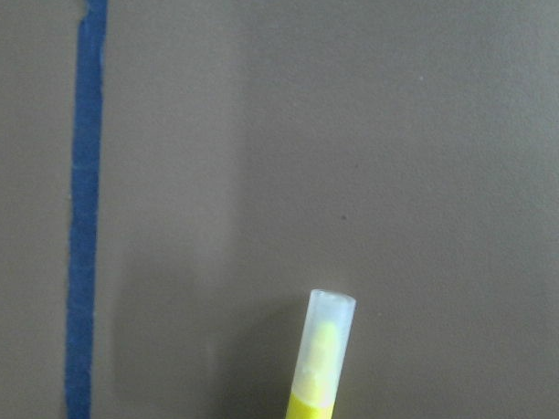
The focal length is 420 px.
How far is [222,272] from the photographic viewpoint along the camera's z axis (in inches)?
6.06

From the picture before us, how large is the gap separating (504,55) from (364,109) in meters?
0.053

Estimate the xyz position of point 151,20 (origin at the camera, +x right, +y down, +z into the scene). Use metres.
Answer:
(-0.045, -0.067, 0.150)

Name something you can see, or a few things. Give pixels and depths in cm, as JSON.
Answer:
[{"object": "yellow pen", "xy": [320, 370], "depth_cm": 14.1}]

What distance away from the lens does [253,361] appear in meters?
0.155

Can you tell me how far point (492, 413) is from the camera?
0.156 metres

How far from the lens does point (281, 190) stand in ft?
0.500

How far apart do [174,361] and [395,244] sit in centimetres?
9.2

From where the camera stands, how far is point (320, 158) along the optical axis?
0.498 feet

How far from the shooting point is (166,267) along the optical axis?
0.154 metres

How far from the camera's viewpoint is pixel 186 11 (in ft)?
0.491

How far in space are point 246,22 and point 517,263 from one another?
13.1cm

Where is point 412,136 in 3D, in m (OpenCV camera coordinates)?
(0.048, -0.026, 0.151)

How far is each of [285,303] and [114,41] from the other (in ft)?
0.368

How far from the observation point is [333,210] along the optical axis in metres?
0.153
